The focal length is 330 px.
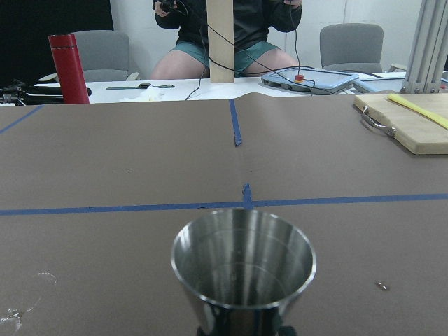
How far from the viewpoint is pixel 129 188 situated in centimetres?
38.1

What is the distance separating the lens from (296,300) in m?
0.138

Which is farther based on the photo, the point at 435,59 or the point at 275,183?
the point at 435,59

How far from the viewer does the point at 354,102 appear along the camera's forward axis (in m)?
0.628

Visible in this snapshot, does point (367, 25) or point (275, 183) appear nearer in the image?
point (275, 183)

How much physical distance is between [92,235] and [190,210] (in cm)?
9.7

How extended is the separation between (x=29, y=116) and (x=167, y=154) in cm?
35.1

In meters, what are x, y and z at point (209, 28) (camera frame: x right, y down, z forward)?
(-0.057, -0.518, 1.190)

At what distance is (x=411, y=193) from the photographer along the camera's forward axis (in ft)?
1.165

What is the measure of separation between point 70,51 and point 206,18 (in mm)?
544

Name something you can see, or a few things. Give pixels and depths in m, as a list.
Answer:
- jigger (243,267): 0.178 m

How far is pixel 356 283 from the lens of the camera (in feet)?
0.808

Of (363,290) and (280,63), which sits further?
(280,63)

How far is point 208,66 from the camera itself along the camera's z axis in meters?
1.456

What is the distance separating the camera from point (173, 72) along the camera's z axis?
1.394 metres

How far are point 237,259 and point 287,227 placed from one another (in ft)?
0.119

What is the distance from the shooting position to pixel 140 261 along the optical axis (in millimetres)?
274

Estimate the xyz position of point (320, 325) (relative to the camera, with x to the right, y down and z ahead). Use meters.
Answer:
(0.064, 0.104, 0.216)
